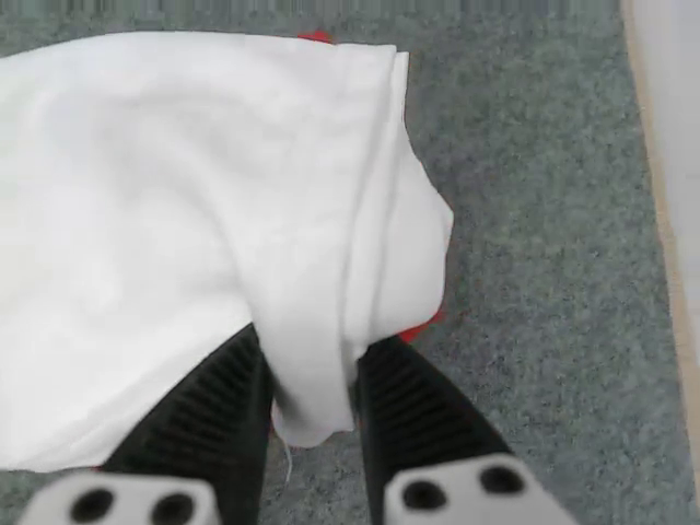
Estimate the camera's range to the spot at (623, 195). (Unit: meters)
About 0.305 meters from the camera.
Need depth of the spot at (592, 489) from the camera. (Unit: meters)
Its depth is about 0.296 meters.
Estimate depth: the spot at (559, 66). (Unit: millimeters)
Close to 293 millimeters.
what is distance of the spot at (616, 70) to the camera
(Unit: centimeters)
30.5 centimeters or so.
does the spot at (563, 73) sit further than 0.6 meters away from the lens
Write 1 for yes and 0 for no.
0
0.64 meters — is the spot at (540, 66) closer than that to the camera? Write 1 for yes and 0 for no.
1
